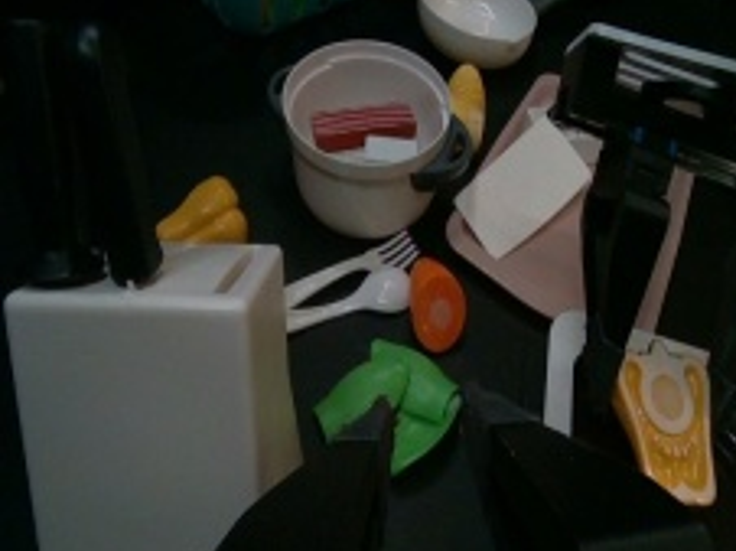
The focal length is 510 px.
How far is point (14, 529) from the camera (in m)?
0.226
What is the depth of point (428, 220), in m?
0.338
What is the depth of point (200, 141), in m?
0.358
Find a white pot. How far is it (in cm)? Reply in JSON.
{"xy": [363, 193], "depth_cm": 29.8}
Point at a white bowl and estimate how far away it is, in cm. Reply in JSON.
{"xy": [480, 8], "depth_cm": 45.0}
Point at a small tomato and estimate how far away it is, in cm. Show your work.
Pixel: (434, 308)
Edge pixels: (411, 306), (467, 306)
Span in the image = 467 - 411 = 56 px
Actual span: about 3.1 cm
Distance = focal length * actual span / span in the image = 510 * 3.1 / 56 = 28.2 cm
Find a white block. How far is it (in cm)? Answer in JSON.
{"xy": [148, 405], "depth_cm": 13.8}
